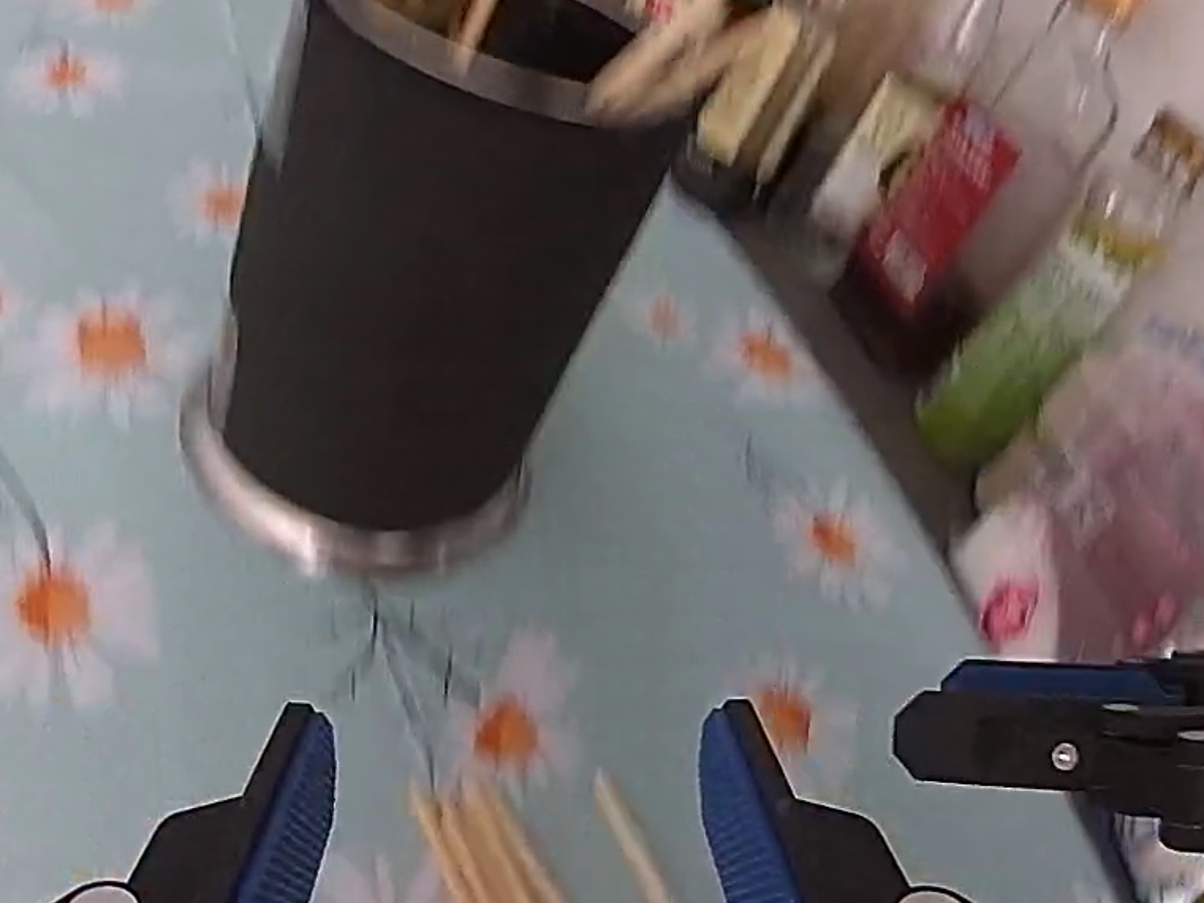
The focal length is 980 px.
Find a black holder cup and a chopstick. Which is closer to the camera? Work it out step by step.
Black holder cup: at (443, 214), depth ≈ 21.0 cm
Chopstick: at (611, 807), depth ≈ 27.1 cm
Comparison: 21.0 < 27.1
Closer: black holder cup
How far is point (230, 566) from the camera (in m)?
0.281
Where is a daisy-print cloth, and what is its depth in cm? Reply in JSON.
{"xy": [13, 636], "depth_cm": 24.0}
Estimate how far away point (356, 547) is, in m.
0.293
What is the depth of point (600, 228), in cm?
22.7
